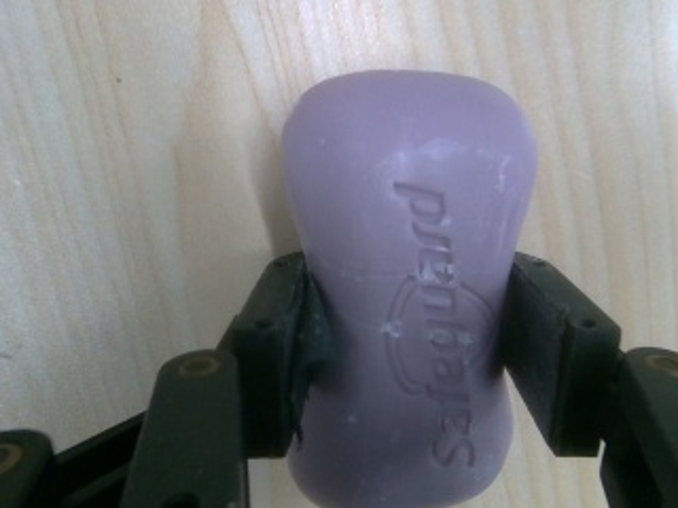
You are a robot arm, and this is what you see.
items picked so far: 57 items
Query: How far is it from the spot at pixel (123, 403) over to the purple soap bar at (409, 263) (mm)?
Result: about 80mm
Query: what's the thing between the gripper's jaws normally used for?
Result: washing your hands and body
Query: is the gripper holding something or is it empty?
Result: it's got something held between its jaws.
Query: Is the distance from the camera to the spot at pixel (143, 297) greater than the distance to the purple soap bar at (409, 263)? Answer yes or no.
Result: yes
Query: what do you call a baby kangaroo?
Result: a baby kangaroo is called a joey.
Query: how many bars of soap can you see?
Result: there's just one bar of soap.
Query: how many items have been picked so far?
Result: 57 items have been picked so far.
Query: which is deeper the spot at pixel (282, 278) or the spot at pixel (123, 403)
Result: the spot at pixel (123, 403)
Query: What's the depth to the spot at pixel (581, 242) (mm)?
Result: about 128mm
